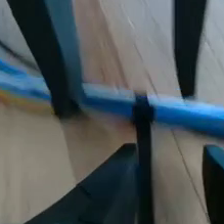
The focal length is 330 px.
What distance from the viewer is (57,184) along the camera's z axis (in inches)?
4.68

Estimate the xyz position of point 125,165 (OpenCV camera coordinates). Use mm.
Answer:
(4, 14, 85)

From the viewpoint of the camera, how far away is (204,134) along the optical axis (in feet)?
0.40

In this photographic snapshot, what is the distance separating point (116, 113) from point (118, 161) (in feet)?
0.14

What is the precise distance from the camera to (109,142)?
0.12 meters

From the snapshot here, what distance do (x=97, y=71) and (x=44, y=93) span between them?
2.4 cm

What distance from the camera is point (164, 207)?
11.0 centimetres

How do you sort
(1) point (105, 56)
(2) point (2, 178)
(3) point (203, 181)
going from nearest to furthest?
(3) point (203, 181) < (2) point (2, 178) < (1) point (105, 56)

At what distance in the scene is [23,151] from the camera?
12.7 cm

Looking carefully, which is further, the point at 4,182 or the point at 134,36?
the point at 134,36

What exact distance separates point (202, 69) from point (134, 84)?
2.9cm

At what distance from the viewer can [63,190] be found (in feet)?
0.39

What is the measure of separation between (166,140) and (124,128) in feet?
0.05

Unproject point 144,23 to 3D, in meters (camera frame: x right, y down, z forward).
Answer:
(0.015, -0.041, 0.150)

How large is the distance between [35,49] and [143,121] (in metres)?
0.05

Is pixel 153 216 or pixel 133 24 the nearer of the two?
pixel 153 216

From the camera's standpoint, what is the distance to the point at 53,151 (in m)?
0.12

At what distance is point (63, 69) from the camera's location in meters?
0.10

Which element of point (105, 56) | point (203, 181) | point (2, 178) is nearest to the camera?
point (203, 181)

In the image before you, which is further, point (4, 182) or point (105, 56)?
point (105, 56)

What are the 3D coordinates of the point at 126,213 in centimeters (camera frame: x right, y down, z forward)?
(0.3, 2.3, 7.6)

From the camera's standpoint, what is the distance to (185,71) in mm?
95
